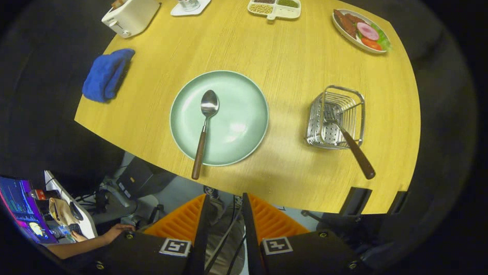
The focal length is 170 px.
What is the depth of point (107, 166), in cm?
122.6
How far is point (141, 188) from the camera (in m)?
0.863
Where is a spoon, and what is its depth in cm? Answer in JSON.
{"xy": [205, 129], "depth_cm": 33.7}
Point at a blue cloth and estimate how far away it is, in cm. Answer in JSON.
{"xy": [107, 75], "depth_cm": 38.9}
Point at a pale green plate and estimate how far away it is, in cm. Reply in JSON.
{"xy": [245, 113], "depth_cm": 34.1}
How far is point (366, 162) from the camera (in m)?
0.145
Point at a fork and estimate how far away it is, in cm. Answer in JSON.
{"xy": [350, 141], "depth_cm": 19.0}
